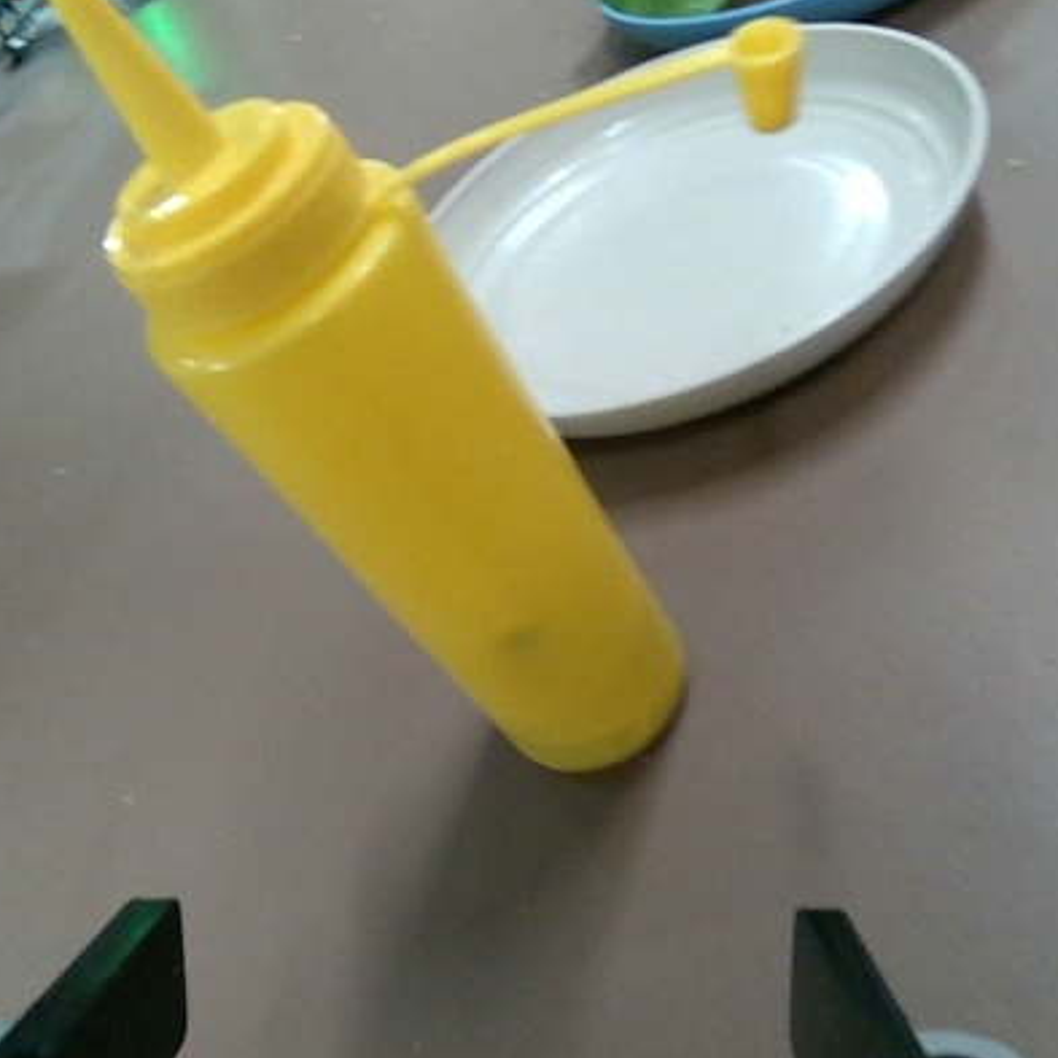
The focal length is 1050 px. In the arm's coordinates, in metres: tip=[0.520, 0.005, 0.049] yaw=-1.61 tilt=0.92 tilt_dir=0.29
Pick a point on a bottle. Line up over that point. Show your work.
Bottle: pixel (319, 324)
Where the gripper would land: (619, 1027)
Gap right in the picture ≈ 0.010 m (measured in the arm's xy plane; from this camera angle, the point appears left of the landing spot)
Gap up in the picture ≈ 0.054 m
Picture right, in the arm's axes = (cos(yaw), sin(yaw)) = (cos(-1.61), sin(-1.61)) = (-0.039, -0.999)
Picture up, in the arm's axes = (-sin(yaw), cos(yaw)) = (0.999, -0.039)
Move = gap right × picture right + gap up × picture up = 0.010 × (-0.039, -0.999) + 0.054 × (0.999, -0.039) = (0.054, -0.012) m
Goal = tip + move = (0.520, 0.005) + (0.054, -0.012) = (0.574, -0.007) m
Length of the move = √(0.054² + (-0.012)²) = 0.055 m
Lined up already (within 0.02 m)? 0.055 ≥ 0.02, so no
